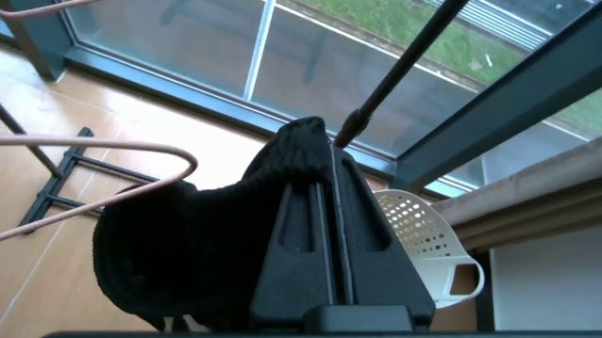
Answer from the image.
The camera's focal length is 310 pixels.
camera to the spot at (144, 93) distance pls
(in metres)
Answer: 1.29
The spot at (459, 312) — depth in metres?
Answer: 1.37
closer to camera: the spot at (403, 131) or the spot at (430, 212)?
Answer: spot at (430, 212)
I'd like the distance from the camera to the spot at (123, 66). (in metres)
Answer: 1.25
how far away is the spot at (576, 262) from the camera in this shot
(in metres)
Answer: 1.10
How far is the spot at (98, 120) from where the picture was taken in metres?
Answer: 1.17
